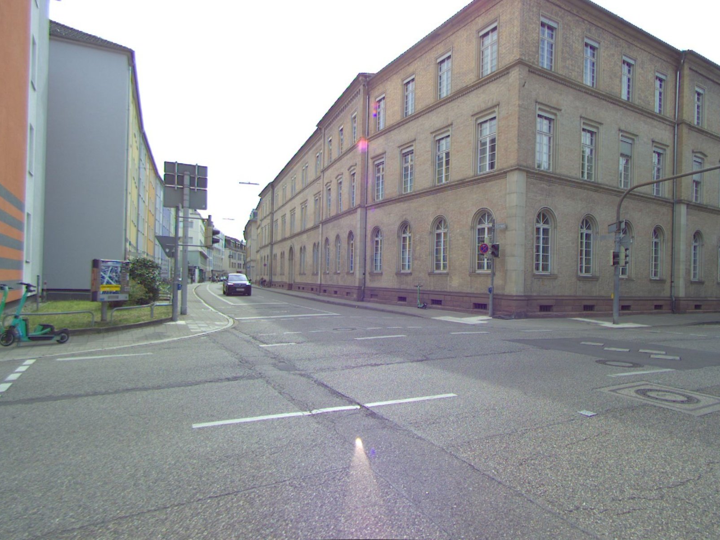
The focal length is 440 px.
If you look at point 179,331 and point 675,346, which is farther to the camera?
point 179,331

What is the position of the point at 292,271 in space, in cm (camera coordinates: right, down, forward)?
(-734, 15, 4823)

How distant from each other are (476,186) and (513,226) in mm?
2977

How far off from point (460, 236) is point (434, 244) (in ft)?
7.40

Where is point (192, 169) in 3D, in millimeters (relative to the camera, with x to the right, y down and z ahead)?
(-6190, -3551, 16551)

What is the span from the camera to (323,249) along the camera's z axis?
119 feet

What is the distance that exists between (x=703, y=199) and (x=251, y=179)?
31228 mm

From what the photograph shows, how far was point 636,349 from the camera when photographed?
934 cm

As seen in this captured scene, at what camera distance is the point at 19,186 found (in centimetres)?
1370

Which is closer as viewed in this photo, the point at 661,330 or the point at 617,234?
the point at 661,330

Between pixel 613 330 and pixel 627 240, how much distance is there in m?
11.3

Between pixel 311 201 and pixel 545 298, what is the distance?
26.7 m

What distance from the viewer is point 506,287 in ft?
59.5

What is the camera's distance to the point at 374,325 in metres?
12.9

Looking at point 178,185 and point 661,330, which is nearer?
point 661,330

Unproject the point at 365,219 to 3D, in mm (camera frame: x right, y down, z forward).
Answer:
(372, -3070, 28333)

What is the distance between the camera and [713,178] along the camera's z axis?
26039mm

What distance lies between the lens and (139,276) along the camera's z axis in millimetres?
17084

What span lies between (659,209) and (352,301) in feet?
57.3

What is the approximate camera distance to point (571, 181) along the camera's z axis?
19829 millimetres

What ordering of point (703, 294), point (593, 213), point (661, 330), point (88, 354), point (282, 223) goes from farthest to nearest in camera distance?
point (282, 223) → point (703, 294) → point (593, 213) → point (661, 330) → point (88, 354)

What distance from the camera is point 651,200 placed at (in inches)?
916

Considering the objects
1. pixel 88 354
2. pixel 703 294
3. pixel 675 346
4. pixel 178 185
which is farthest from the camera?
pixel 703 294
